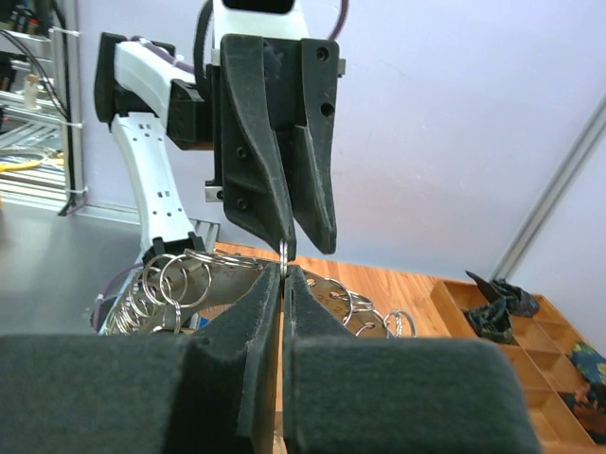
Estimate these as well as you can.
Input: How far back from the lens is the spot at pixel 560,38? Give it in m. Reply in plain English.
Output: 0.688m.
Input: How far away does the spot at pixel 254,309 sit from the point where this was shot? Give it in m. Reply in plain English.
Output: 0.095m from the camera.
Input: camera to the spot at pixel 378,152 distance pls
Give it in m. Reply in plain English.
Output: It's about 0.771m away.
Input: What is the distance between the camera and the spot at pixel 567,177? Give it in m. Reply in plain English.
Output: Depth: 0.806m.
